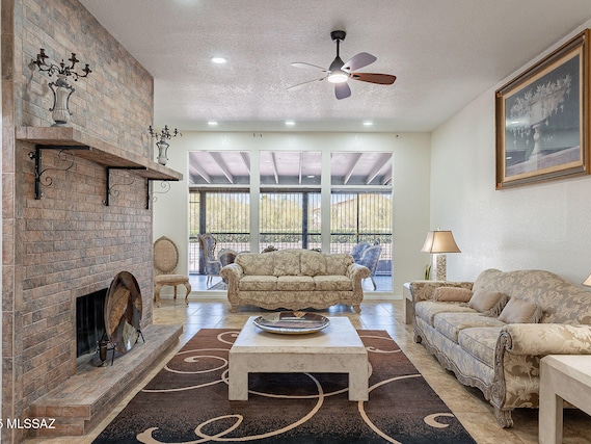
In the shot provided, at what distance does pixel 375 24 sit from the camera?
3.17 metres

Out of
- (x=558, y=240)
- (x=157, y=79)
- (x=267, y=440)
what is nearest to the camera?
(x=267, y=440)

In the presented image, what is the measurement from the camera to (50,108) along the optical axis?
100 inches

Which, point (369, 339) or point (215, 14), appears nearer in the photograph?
point (215, 14)

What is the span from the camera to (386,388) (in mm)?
3124

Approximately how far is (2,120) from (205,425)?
2.21m

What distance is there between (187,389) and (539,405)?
2457 millimetres

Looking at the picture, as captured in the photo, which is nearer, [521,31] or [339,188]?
[521,31]

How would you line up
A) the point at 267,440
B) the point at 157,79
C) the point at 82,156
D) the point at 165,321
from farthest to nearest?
1. the point at 165,321
2. the point at 157,79
3. the point at 82,156
4. the point at 267,440

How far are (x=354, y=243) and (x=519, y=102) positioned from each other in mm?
4021

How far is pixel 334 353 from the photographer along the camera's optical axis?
2.88 m

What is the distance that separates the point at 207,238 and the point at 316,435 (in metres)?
5.35

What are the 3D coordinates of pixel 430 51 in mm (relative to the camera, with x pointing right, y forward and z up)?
(1270, 3668, 1601)

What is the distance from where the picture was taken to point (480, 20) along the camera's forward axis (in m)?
3.11

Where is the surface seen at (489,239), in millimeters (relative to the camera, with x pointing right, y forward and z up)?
(2332, 4682, -212)

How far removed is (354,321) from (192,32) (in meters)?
3.95

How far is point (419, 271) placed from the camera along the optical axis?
6.93 metres

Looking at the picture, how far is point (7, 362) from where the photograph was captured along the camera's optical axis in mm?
2236

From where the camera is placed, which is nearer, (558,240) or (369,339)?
(558,240)

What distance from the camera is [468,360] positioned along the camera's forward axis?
117 inches

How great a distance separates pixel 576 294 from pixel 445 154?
3.74 m

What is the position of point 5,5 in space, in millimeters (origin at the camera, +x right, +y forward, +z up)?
(-1654, 2239, 1234)

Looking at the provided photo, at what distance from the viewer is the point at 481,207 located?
16.1 ft
